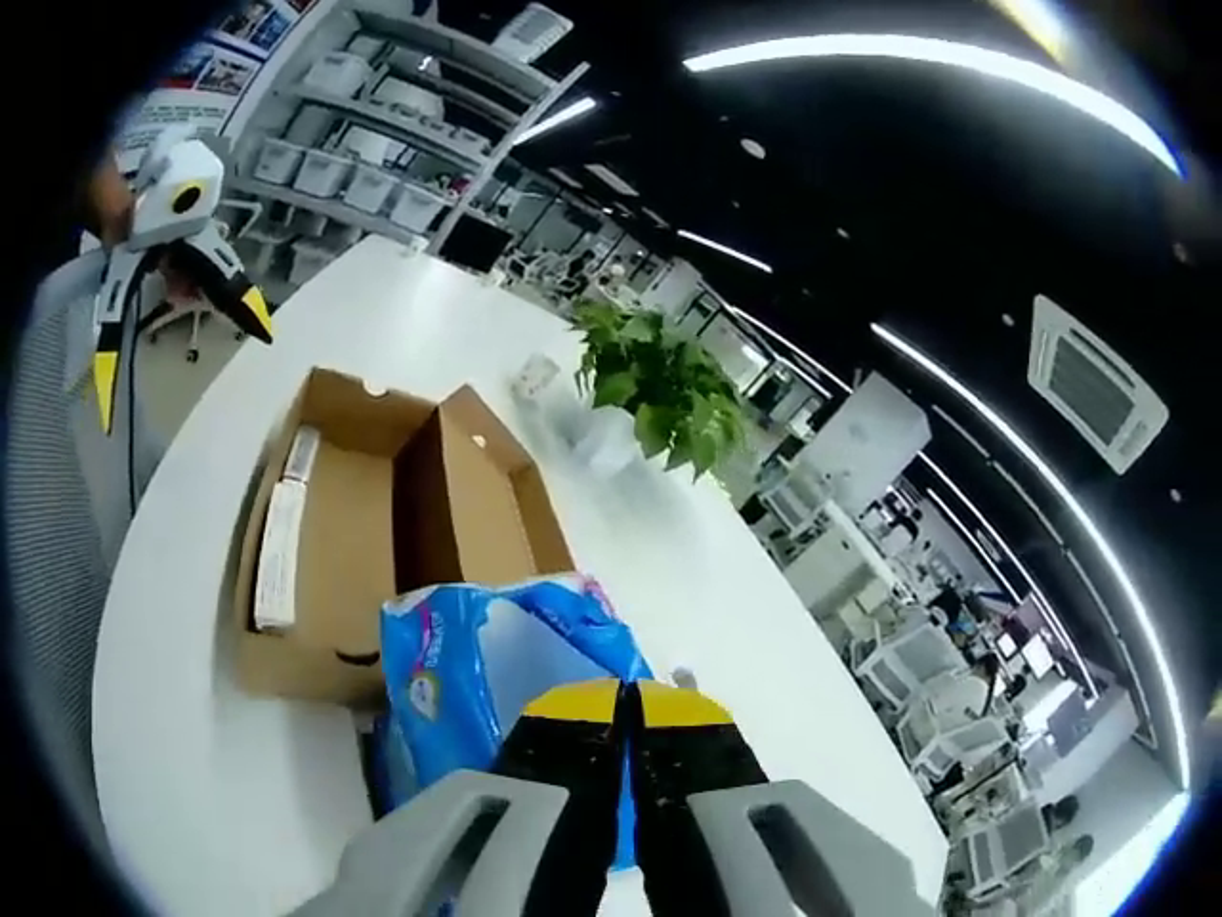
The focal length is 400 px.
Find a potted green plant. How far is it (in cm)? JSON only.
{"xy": [655, 373], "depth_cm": 63.5}
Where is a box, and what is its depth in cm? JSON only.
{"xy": [426, 495], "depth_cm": 33.6}
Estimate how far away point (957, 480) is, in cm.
480.0
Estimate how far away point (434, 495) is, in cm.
32.4
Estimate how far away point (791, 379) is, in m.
5.572
